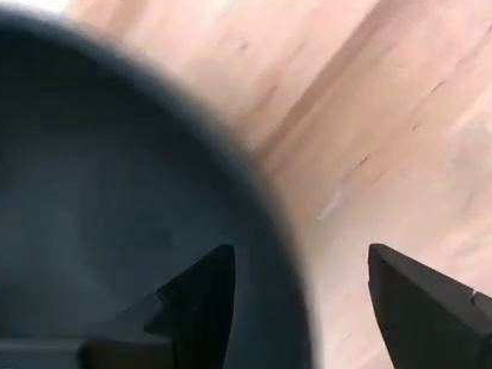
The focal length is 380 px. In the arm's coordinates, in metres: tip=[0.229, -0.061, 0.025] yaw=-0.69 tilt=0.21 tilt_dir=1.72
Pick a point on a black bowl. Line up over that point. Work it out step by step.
Black bowl: pixel (73, 186)
Where the gripper would land: (312, 225)
Offset right in the image ≈ -0.101 m
Offset up in the image ≈ 0.013 m
Image right, in the arm's axes = (cos(yaw), sin(yaw)) = (cos(-0.69), sin(-0.69)) = (0.771, -0.637)
Image up, in the arm's axes = (-sin(yaw), cos(yaw)) = (0.637, 0.771)
Move = offset right × image right + offset up × image up = -0.101 × (0.771, -0.637) + 0.013 × (0.637, 0.771) = (-0.070, 0.074) m
Target = tip + move = (0.229, -0.061) + (-0.070, 0.074) = (0.159, 0.013) m
Distance to move = √((-0.070)² + 0.074²) = 0.102 m
Lined up already (within 0.02 m)? 0.102 ≥ 0.02, so no
